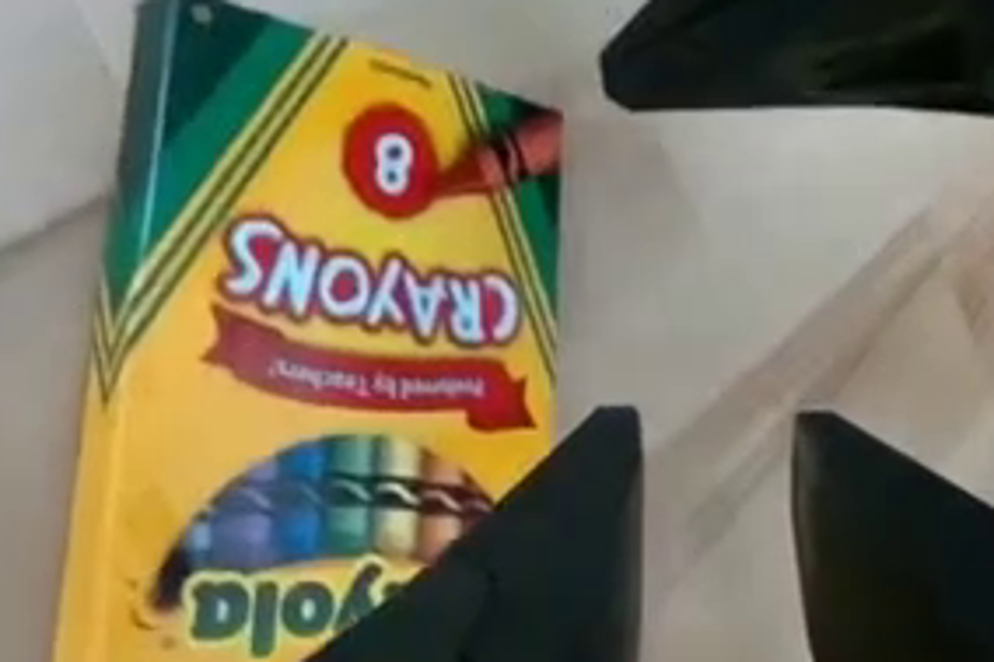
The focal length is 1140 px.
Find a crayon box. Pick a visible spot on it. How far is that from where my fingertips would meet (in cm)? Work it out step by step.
Where the fingertips would meet: at (720, 454), depth ≈ 11.0 cm
Crayon box: at (330, 267), depth ≈ 16.5 cm
Ahead = object depth − fingertip depth = 16.5 − 11.0 = 5.5 cm
Right of the fingertips ≈ -5.1 cm
Down from the fingertips ≈ -1.7 cm
Straight-line distance = √(ahead² + right² + down²) = √(5.5² + (-5.1)² + (-1.7)²) = 7.7 cm
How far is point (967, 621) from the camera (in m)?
0.066
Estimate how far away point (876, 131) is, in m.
0.287
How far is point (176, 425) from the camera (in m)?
0.146
